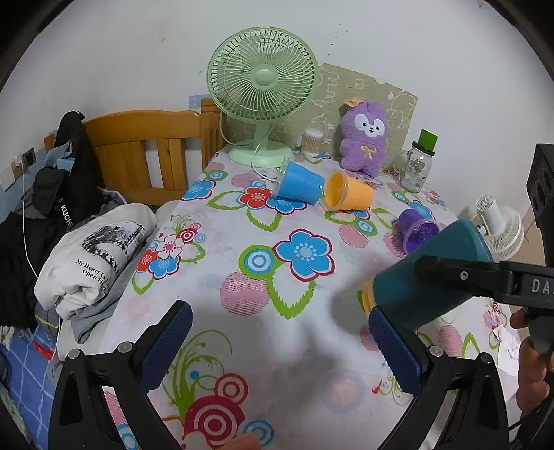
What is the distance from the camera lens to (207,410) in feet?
0.449

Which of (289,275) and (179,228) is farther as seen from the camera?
(179,228)

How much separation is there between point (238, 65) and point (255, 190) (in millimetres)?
258

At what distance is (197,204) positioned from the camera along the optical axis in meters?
0.348

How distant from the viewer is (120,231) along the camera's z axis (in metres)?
0.399

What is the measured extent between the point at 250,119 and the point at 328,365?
44.4cm

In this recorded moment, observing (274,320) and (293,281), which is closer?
(274,320)

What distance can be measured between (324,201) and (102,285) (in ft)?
1.477

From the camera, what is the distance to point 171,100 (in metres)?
0.491

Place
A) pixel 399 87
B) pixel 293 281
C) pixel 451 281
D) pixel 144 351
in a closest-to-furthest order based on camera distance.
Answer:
pixel 144 351 → pixel 451 281 → pixel 293 281 → pixel 399 87

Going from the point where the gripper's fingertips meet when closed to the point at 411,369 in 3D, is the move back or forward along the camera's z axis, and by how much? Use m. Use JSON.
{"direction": "back", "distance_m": 0.069}

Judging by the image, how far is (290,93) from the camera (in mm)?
344

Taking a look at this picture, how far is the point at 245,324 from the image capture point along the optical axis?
0.687 feet

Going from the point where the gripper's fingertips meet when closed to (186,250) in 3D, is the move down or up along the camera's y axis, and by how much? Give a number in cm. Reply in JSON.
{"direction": "up", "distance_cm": 2.2}

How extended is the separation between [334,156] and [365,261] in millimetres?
439

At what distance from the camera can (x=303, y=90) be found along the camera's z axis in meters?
0.350

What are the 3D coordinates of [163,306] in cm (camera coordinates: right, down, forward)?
(-12.9, 7.2, 20.6)

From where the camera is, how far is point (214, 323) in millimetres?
204

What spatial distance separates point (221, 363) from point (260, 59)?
0.464 m

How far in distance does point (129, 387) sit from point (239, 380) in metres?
0.145

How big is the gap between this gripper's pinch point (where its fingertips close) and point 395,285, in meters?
0.091

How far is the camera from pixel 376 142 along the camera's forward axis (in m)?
0.487

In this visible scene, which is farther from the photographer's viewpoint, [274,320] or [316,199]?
[316,199]

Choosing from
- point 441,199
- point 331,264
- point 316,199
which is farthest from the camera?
point 441,199

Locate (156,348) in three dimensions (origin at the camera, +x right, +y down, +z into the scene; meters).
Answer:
(-0.052, 0.045, 0.071)

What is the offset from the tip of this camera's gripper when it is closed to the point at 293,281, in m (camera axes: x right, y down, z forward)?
(0.018, 0.014, 0.127)

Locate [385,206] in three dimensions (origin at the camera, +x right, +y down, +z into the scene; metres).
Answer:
(0.240, -0.080, 0.433)
